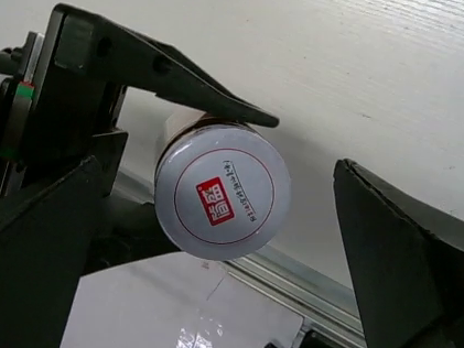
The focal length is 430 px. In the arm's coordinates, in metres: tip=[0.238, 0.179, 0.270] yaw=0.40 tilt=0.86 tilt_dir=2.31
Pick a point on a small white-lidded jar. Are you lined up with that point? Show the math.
Small white-lidded jar: at (222, 178)
Spot straight below the gripper: (256, 149)
Gap right in the image ≈ -0.014 m
Gap up in the image ≈ -0.013 m
Image right, in the arm's axes = (cos(yaw), sin(yaw)) = (cos(0.40), sin(0.40)) = (0.921, 0.389)
Image up, in the arm's axes = (-sin(yaw), cos(yaw)) = (-0.389, 0.921)
Move = gap right × image right + gap up × image up = -0.014 × (0.921, 0.389) + (-0.013) × (-0.389, 0.921) = (-0.008, -0.017) m
Goal = tip + move = (0.238, 0.179) + (-0.008, -0.017) = (0.230, 0.162) m
Length of the move = √((-0.008)² + (-0.017)²) = 0.019 m
Lined up (within 0.02 m)? 0.019 < 0.02, so yes
